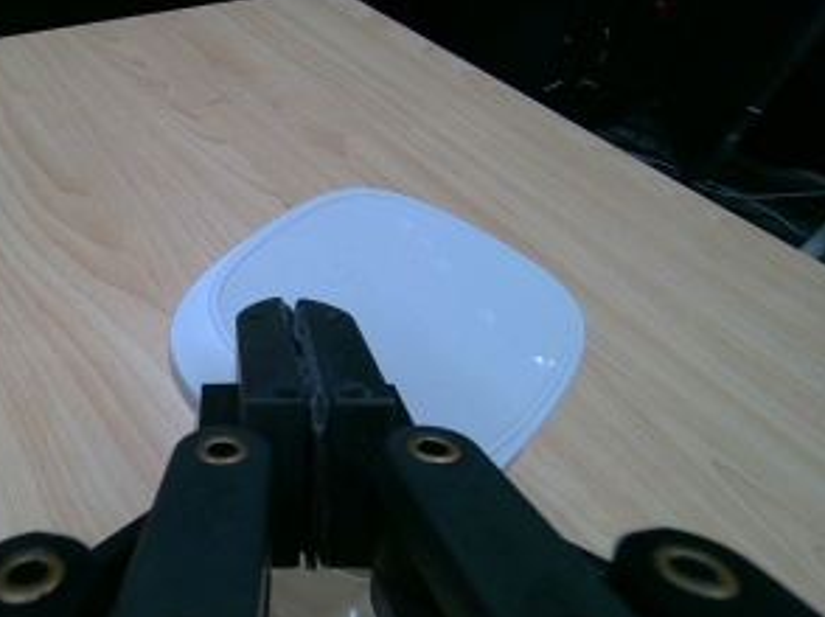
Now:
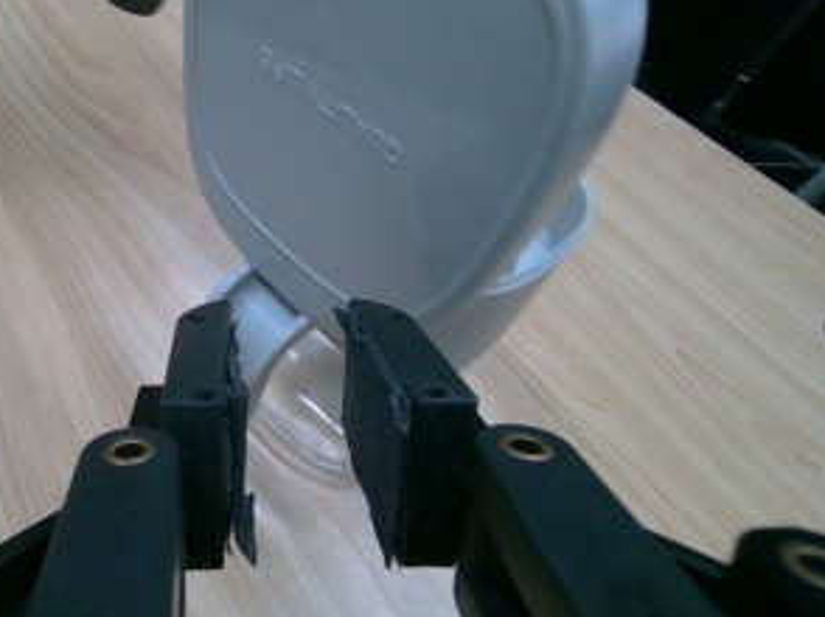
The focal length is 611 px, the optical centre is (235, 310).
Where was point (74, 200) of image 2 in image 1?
[48, 340]
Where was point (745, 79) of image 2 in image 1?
[755, 111]
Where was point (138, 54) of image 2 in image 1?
[118, 172]
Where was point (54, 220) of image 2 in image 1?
[27, 364]
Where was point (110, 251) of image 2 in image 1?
[85, 395]
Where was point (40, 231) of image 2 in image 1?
[12, 378]
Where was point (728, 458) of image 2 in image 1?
hidden
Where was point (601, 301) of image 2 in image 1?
[622, 409]
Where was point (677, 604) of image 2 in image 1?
on the gripper
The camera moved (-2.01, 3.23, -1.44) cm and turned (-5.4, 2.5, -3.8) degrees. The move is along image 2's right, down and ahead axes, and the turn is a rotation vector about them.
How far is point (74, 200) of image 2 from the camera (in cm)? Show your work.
In image 1: (48, 340)
Lens distortion: small
With the camera's turn undone = (48, 340) rotated by (5.4, -2.5, 3.8) degrees = (19, 269)
Parallax in y = 269 - 200 = 69 px
Pixels from centre = 269 - 310 = -41 px
Depth = (focal length * move down - pixels from centre * move ahead) / parallax = (611 * 3.23 - (-41) * (-1.44)) / 69 = (1973.53 - 59.04) / 69 = 1914.49 / 69 = 27.7 cm
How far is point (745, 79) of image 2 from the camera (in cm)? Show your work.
In image 1: (755, 111)
Lens distortion: small
With the camera's turn undone = (755, 111) rotated by (5.4, -2.5, 3.8) degrees = (740, 88)
Parallax in y = 88 - 79 = 9 px, too small to triangulate
Estimated depth ~ 165.0 cm
